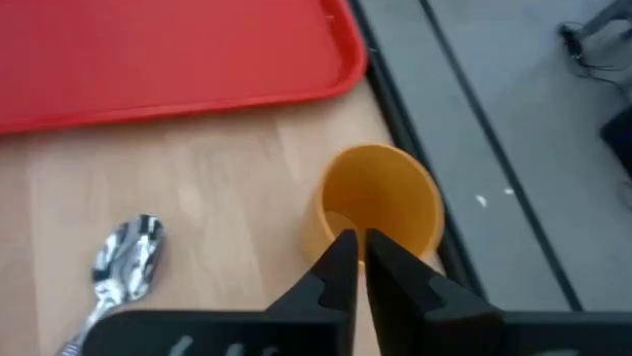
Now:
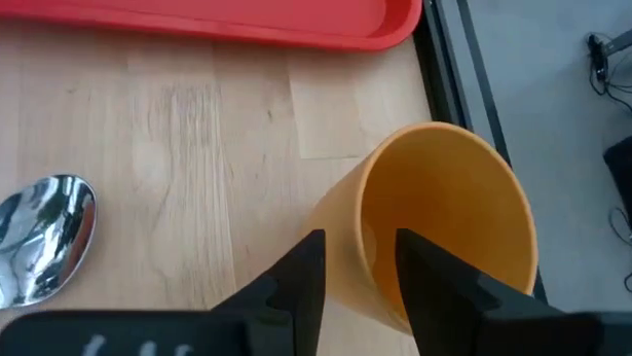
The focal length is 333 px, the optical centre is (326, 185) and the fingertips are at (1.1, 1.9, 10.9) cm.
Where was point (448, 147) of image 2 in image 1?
[379, 158]
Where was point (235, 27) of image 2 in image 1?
[231, 100]
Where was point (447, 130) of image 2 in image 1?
[372, 148]
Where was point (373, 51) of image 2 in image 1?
[335, 96]
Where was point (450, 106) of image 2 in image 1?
[399, 126]
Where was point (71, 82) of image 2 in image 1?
[134, 158]
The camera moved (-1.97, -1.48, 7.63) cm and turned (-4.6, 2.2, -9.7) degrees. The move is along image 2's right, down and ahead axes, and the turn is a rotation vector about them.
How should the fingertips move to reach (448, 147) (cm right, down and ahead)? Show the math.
Same point in image 1: (379, 158)
Lens distortion: small
Corrected for the turn = (379, 158) rotated by (4.6, -2.2, 9.7) degrees = (372, 140)
Shift in x = 372 − 448 = -76 px
Pixels from centre = 372 − 326 = 46 px
Depth = (focal length × move right − pixels from centre × move ahead) ÷ shift = (333 × (-1.97) − 46 × 7.63) ÷ (-76) = (-656.01 − 350.98) ÷ (-76) = -1006.99 ÷ (-76) = 13.2 cm
Right of the camera = (x − centre x) × depth ÷ focal length = (448 − 326) × 13.2 ÷ 333 = 4.8 cm
Down from the camera = (y − centre y) × depth ÷ focal length = (147 − 185) × 13.2 ÷ 333 = -1.5 cm
Offset = (right, down, depth) − fingertips = (4.8, -1.5, 13.2) − (1.1, 1.9, 10.9) = (3.7, -3.4, 2.3) cm
Between the fingers? no
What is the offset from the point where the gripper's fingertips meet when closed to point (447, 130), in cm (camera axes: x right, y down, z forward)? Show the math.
Same point in image 1: (372, 148)
Lens distortion: small
Corrected for the turn = (372, 148) rotated by (4.6, -2.2, 9.7) degrees = (367, 128)
Shift in x = 367 − 447 = -80 px
Pixels from centre = 367 − 326 = 41 px
Depth = (focal length × move right − pixels from centre × move ahead) ÷ shift = (333 × (-1.97) − 41 × 7.63) ÷ (-80) = (-656.01 − 312.83) ÷ (-80) = -968.84 ÷ (-80) = 12.1 cm
Right of the camera = (x − centre x) × depth ÷ focal length = (447 − 326) × 12.1 ÷ 333 = 4.4 cm
Down from the camera = (y − centre y) × depth ÷ focal length = (130 − 185) × 12.1 ÷ 333 = -2.0 cm
Offset = (right, down, depth) − fingertips = (4.4, -2.0, 12.1) − (1.1, 1.9, 10.9) = (3.3, -3.9, 1.2) cm
Between the fingers? no
